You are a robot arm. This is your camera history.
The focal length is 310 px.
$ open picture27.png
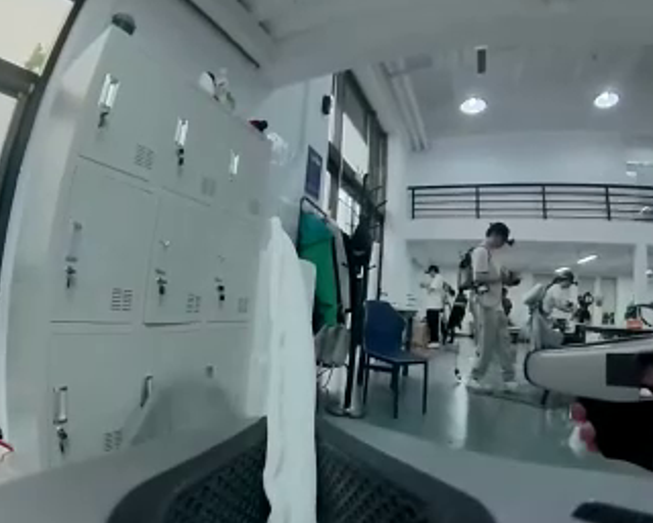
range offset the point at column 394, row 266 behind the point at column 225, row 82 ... 4.69 meters
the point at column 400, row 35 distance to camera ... 1.67 meters
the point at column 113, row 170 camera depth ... 0.76 meters
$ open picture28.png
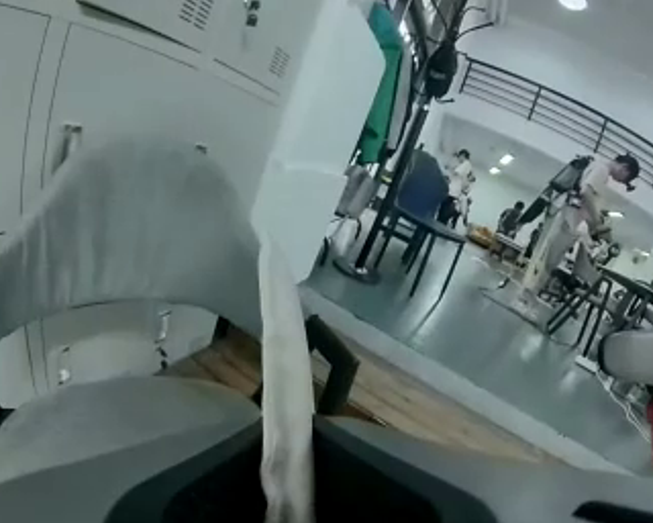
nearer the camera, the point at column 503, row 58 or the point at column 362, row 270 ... The point at column 362, row 270
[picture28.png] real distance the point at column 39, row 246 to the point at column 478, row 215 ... 6.83 meters
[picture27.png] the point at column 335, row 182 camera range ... 4.11 meters
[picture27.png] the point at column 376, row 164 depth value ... 5.92 meters
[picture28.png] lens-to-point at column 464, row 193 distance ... 5.43 meters
